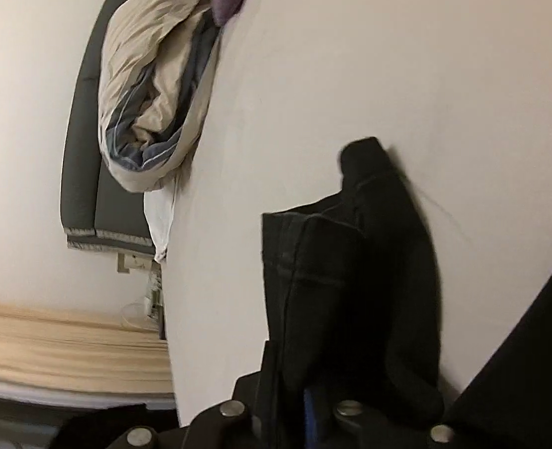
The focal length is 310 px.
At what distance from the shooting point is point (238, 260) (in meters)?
0.37

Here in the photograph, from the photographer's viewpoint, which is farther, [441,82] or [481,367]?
[441,82]

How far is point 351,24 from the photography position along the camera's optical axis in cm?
20.3

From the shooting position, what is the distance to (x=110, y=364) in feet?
4.75

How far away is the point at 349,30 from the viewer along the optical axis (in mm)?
205

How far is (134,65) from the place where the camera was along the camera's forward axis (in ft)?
2.43

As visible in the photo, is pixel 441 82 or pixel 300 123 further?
pixel 300 123

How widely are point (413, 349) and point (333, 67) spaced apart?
0.21m

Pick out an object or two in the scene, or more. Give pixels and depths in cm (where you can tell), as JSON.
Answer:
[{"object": "pant leg", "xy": [336, 264]}, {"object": "crumpled duvet", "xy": [157, 90], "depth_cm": 78.3}]

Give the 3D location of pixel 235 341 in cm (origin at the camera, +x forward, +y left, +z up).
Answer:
(35.3, 5.0, -14.1)

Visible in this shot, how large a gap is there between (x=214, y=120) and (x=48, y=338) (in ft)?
5.62

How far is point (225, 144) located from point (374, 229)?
40.6cm

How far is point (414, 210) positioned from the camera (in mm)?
136

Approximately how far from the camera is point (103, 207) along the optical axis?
5.298 feet

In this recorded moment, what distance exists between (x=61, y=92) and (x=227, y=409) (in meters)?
1.99

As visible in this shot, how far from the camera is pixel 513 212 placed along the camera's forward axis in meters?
0.10

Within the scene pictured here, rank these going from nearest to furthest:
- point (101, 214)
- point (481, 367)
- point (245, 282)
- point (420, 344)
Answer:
point (481, 367)
point (420, 344)
point (245, 282)
point (101, 214)

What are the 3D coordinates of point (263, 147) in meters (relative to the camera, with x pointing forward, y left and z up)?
(0.335, 0.015, 0.086)
